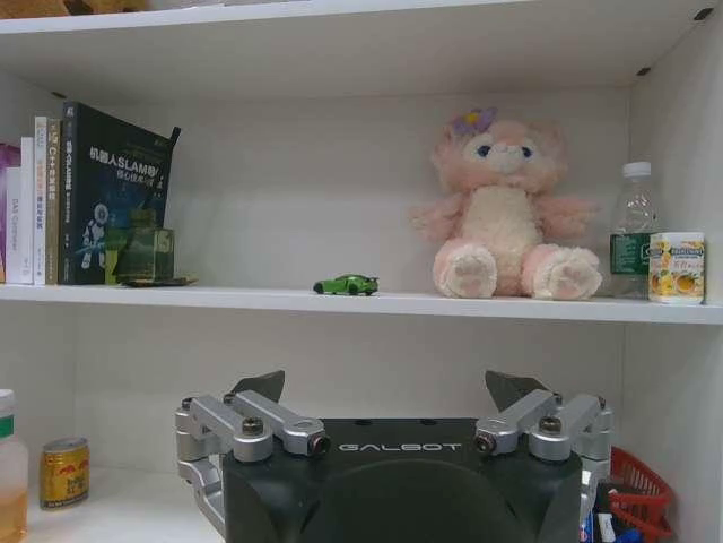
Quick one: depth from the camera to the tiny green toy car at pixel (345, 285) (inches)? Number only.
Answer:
20.5
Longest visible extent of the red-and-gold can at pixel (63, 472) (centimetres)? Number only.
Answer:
9.7
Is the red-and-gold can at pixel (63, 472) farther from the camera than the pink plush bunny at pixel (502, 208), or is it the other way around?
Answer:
red-and-gold can
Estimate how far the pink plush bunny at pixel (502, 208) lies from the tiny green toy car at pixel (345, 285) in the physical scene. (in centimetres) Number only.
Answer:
23.5
